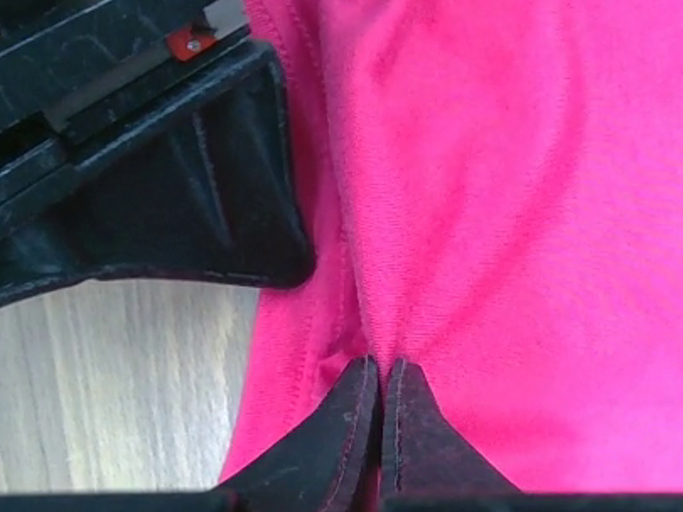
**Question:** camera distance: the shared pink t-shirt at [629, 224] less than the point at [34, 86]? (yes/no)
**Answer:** no

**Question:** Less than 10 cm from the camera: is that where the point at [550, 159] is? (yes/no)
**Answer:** no

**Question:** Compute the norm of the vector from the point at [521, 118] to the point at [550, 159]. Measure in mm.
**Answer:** 15 mm

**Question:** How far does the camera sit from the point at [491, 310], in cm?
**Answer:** 19.6 cm

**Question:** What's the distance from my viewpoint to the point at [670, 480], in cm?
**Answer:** 20.3 cm

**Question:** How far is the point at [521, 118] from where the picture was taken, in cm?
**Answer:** 19.5 cm

